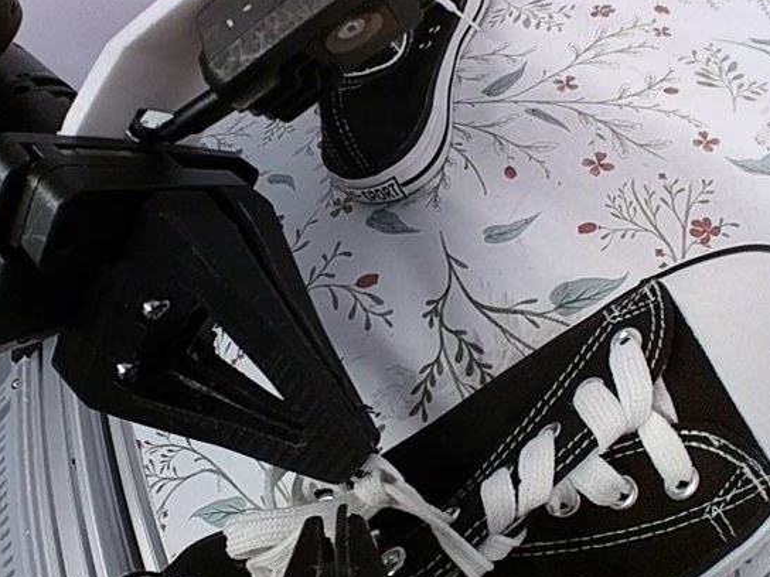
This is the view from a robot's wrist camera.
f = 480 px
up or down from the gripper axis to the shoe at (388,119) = Up.
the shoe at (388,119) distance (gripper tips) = 0.176 m.
